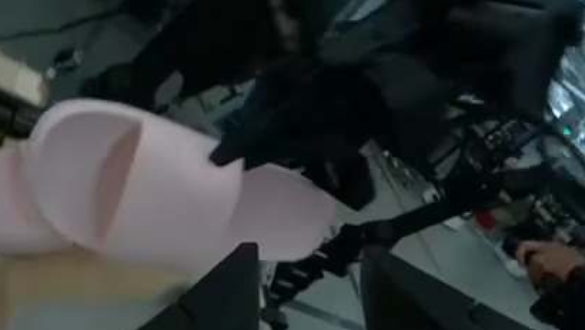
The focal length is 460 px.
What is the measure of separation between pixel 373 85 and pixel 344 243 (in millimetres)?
789

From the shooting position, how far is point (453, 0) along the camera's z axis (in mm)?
317

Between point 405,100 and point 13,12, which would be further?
point 13,12

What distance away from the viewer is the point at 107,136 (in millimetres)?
311

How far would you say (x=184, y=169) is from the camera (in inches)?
11.86

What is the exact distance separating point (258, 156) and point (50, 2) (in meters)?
3.135

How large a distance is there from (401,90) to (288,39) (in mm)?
80

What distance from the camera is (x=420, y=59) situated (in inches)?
12.50

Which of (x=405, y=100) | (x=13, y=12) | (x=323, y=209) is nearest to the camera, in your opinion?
(x=405, y=100)

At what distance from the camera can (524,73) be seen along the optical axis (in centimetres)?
29.2

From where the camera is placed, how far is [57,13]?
9.332 ft

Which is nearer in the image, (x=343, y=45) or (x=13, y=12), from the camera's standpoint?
(x=343, y=45)

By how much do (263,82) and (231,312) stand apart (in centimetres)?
26.0

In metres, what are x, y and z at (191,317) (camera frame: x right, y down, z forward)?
(-0.015, 0.023, 0.068)

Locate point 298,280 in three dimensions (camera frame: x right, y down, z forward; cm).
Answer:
(1.3, 25.6, 101.5)

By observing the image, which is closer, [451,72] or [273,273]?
[451,72]

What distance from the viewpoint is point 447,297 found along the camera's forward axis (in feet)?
0.253

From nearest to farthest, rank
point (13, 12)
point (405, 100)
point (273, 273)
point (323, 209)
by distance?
point (405, 100)
point (323, 209)
point (273, 273)
point (13, 12)

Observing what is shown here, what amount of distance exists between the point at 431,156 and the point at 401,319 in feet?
0.774

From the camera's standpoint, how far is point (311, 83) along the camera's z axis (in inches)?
11.85

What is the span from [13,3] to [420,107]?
295.1cm

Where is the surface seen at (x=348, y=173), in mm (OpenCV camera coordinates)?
(43, 7, 358)

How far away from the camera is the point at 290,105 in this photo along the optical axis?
0.997 ft
